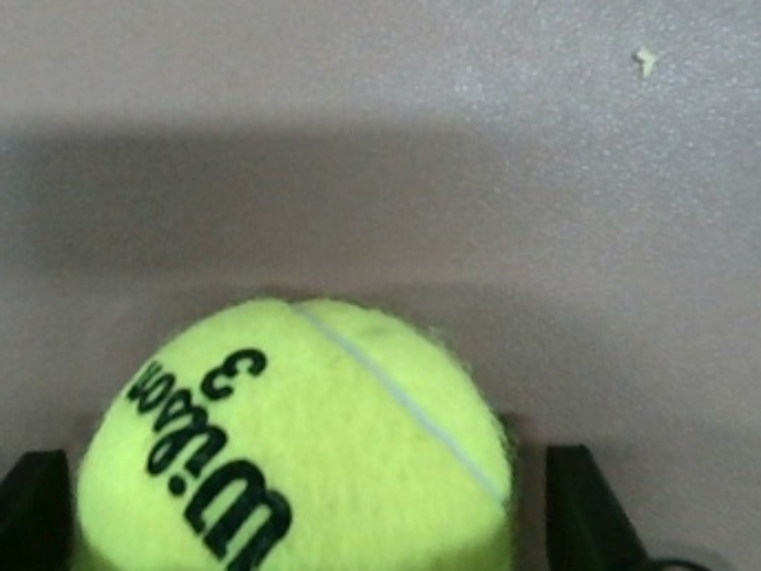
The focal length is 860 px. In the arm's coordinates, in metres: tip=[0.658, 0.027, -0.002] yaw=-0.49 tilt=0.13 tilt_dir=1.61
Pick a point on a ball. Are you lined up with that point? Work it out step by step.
Ball: pixel (297, 503)
Spot straight below the gripper: (309, 474)
Gap right in the picture: about 0.004 m
Gap up in the picture: about 0.014 m (measured in the arm's xy plane; from this camera angle, the point appears below the landing spot)
Picture right, in the arm's axes = (cos(yaw), sin(yaw)) = (cos(-0.49), sin(-0.49)) = (0.882, -0.471)
Picture up, in the arm's axes = (-sin(yaw), cos(yaw)) = (0.471, 0.882)
Move = gap right * picture right + gap up * picture up = 0.004 * (0.882, -0.471) + 0.014 * (0.471, 0.882) = (0.010, 0.010) m
New position = tip + move = (0.658, 0.027) + (0.010, 0.010) = (0.668, 0.037) m
Length of the move = sqrt(0.010^2 + 0.010^2) = 0.014 m
Lined up (within 0.02 m)? 0.014 < 0.02, so yes
